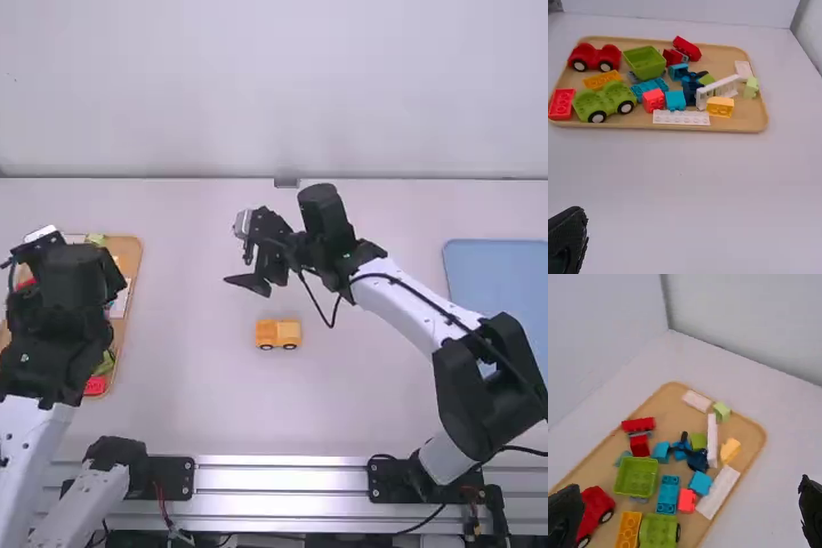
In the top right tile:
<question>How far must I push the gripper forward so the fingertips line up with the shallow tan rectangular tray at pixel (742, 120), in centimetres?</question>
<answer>About 35.2 cm</answer>
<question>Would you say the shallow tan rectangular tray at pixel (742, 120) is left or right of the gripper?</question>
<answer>Right</answer>
